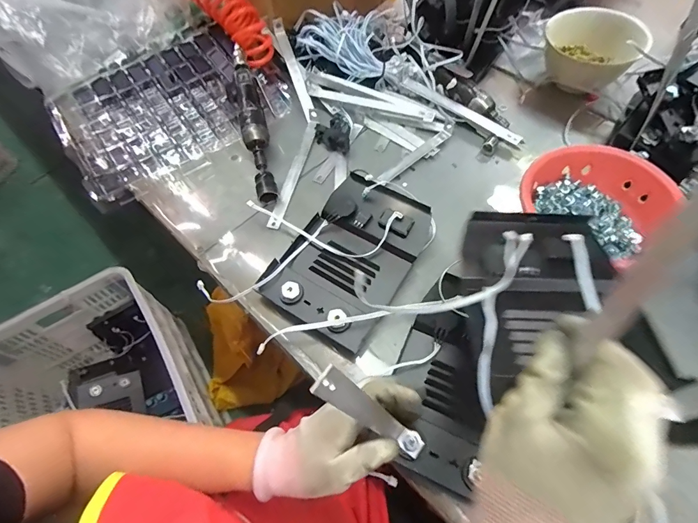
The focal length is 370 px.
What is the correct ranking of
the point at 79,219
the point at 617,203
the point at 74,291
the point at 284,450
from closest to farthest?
1. the point at 284,450
2. the point at 617,203
3. the point at 74,291
4. the point at 79,219

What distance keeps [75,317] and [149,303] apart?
22.7 centimetres

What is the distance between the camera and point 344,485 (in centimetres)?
30.2

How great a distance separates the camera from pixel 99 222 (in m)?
1.898

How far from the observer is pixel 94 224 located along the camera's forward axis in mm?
1908

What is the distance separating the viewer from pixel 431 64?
24.58 inches

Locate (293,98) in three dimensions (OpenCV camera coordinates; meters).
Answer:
(-0.095, -0.280, 0.642)

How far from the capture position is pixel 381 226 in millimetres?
492

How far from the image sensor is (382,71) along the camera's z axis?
0.638 m

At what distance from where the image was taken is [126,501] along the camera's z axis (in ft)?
0.890

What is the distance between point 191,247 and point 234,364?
71.4 centimetres

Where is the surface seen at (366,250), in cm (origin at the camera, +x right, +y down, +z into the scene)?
(2.3, -1.4, 49.3)

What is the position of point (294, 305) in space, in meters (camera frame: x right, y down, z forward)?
(-0.067, 0.054, 0.465)

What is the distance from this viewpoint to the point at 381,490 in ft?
1.552

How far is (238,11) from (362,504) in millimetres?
774

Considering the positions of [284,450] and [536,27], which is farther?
[536,27]

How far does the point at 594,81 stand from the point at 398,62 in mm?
314

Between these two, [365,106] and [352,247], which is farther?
[365,106]

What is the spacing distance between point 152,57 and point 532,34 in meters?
0.710

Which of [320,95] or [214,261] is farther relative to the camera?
[320,95]

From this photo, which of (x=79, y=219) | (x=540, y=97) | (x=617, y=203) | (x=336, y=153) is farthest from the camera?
(x=79, y=219)

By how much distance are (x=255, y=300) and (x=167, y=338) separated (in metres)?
0.724

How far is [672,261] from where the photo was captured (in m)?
0.499
